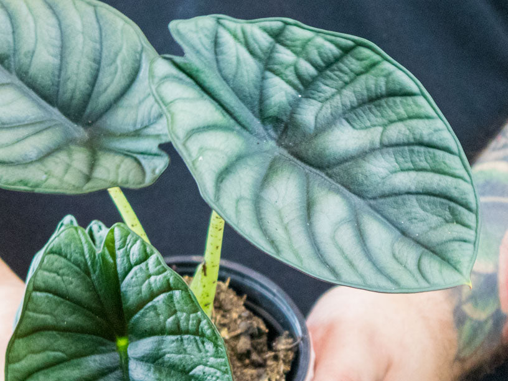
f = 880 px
The real-world width of the silvery green leaf near <319, 152> is close to 4 inches.
From one end to the other, the silvery green leaf near <319, 152> is roughly 6 inches.
The distance between the camera and the alocasia plant comes out to 14 inches.
The silvery green leaf near <319, 152> is at a depth of 14 inches.
